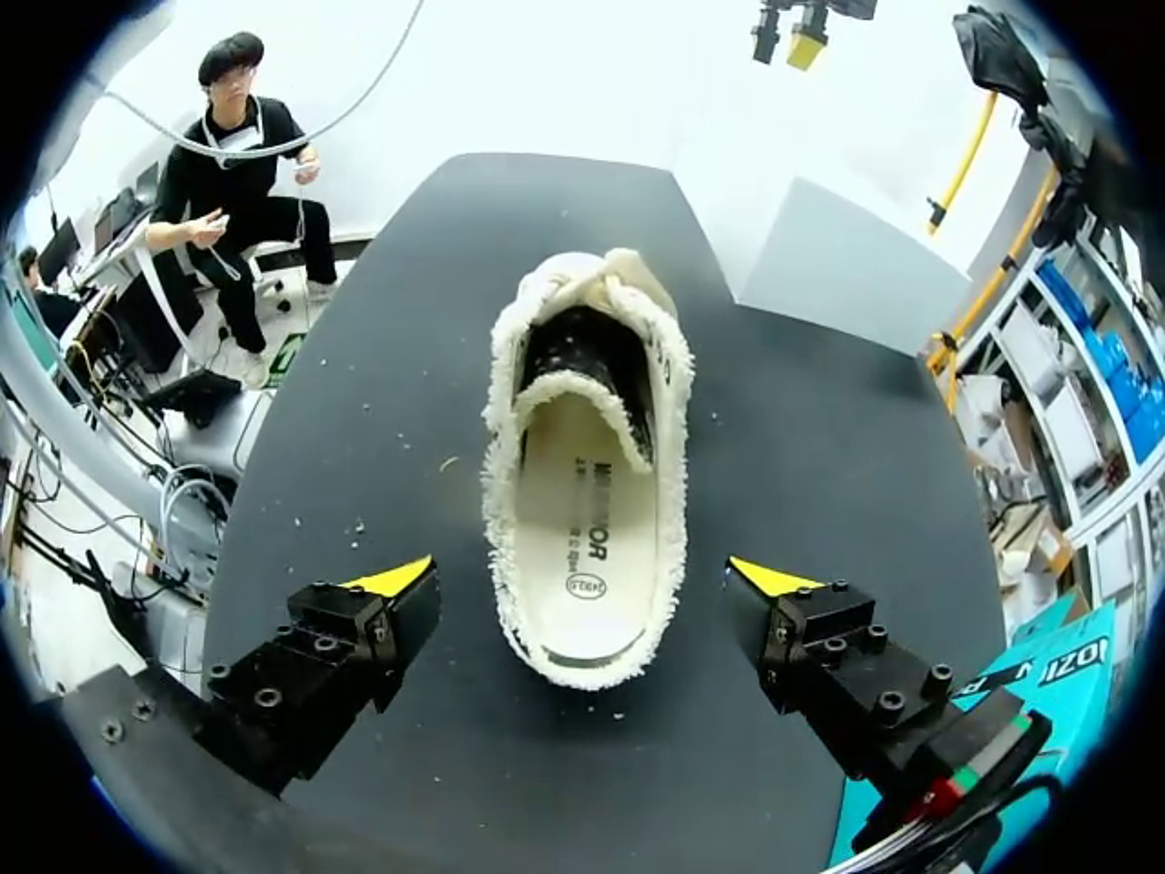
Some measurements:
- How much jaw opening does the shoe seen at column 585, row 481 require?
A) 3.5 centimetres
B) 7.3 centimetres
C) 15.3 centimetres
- B
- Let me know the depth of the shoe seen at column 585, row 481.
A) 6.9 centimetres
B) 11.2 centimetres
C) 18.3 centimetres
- C
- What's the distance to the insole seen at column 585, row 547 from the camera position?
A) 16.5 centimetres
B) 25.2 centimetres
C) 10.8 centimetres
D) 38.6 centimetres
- A
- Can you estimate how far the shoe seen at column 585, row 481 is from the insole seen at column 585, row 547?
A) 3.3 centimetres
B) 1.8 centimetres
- A
